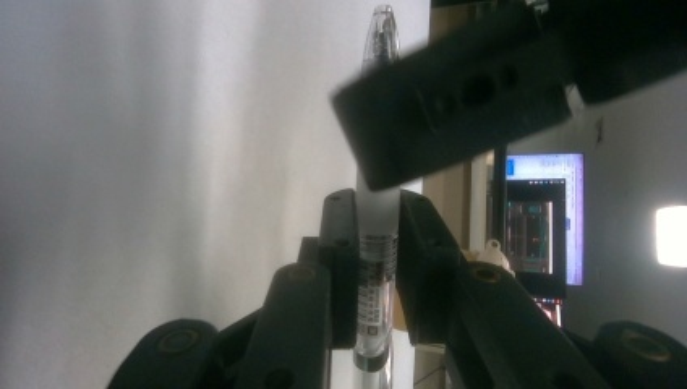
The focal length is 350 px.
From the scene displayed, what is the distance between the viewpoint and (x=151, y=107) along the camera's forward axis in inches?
3.71

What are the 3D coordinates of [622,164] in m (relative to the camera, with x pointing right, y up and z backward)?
(2.528, 0.283, -3.136)

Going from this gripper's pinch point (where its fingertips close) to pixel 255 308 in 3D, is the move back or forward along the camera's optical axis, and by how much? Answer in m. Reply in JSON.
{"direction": "forward", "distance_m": 0.027}

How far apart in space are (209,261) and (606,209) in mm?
4029

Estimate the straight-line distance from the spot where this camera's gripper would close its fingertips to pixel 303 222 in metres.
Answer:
0.070

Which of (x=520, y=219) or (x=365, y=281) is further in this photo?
(x=520, y=219)

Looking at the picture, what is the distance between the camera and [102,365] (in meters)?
0.083

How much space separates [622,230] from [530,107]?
3.976 m

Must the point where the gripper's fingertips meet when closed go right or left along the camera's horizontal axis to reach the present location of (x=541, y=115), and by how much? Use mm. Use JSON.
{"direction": "right", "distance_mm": 27}

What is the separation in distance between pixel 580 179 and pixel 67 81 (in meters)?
4.188

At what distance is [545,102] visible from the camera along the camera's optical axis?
2.41 inches

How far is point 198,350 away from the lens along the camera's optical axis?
2.13 inches

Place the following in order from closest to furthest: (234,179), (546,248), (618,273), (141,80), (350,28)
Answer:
(141,80) < (234,179) < (350,28) < (546,248) < (618,273)

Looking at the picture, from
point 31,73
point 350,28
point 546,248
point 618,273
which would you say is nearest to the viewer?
point 31,73

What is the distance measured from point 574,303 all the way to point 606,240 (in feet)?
2.270

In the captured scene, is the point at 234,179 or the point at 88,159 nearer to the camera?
the point at 88,159

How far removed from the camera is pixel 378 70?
0.068 m

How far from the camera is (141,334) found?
0.093 meters

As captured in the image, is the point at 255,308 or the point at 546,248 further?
the point at 546,248

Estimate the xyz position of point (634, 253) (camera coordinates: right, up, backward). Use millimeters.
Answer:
(2567, -507, -3062)

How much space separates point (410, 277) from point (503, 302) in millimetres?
22

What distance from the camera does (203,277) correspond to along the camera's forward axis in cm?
11.3

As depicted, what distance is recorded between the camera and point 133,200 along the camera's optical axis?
0.295ft

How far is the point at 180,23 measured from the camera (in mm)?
102

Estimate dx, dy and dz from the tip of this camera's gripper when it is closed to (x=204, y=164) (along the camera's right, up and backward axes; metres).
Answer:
(-0.053, 0.018, 0.000)

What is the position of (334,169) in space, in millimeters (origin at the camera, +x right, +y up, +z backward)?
(-4, 16, -211)

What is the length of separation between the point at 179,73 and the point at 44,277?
6.2 centimetres
